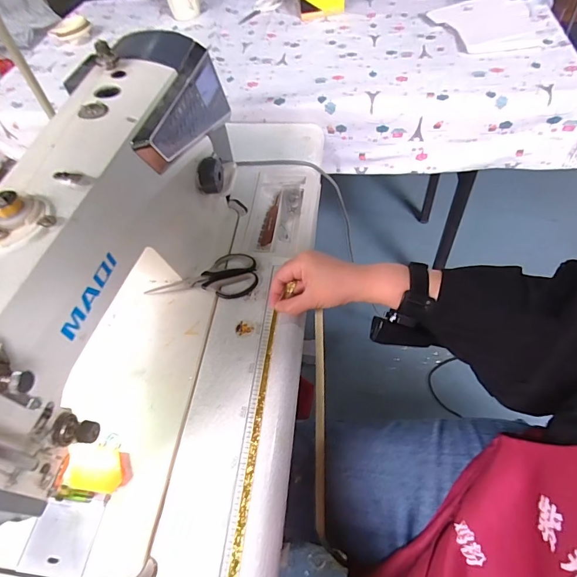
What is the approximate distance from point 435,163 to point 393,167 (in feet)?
0.256

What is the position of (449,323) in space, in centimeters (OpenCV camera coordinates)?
(17.7, 3.8, 42.3)

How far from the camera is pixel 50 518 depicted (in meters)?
0.366

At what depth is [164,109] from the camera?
0.404 metres

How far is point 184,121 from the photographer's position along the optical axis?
429mm

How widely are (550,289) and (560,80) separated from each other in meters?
0.475

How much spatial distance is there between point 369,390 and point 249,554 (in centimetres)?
81.3

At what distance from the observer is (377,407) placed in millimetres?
1091

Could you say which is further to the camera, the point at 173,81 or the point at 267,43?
the point at 267,43

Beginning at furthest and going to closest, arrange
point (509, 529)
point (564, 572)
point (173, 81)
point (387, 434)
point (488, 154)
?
1. point (488, 154)
2. point (387, 434)
3. point (173, 81)
4. point (509, 529)
5. point (564, 572)

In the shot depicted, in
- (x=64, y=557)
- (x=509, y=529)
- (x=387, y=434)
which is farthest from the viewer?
(x=387, y=434)

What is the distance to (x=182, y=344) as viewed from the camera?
467 mm

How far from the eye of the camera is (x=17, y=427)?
0.835 feet

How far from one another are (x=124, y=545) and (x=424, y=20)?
3.413 ft

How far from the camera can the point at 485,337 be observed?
404mm

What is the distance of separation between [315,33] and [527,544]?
961 millimetres

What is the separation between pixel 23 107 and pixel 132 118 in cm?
64.4

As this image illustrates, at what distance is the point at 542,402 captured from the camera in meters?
0.384

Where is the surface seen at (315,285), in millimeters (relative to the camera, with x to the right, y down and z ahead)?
(31, -4, 446)

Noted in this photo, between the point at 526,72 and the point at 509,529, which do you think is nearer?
the point at 509,529

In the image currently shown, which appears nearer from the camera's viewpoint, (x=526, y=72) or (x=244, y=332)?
(x=244, y=332)

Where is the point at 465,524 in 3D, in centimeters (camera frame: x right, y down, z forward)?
(15.2, 20.3, 33.1)

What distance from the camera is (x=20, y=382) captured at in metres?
0.222
